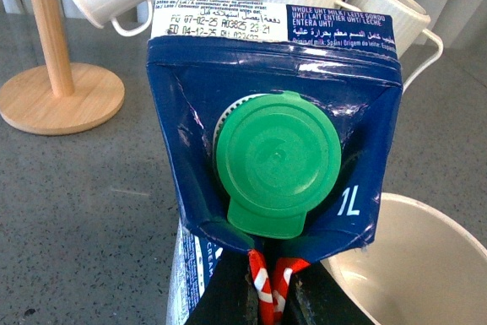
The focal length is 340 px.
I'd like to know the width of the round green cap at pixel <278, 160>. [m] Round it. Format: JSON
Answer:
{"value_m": 0.03}
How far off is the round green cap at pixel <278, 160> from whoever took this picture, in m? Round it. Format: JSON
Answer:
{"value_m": 0.08}
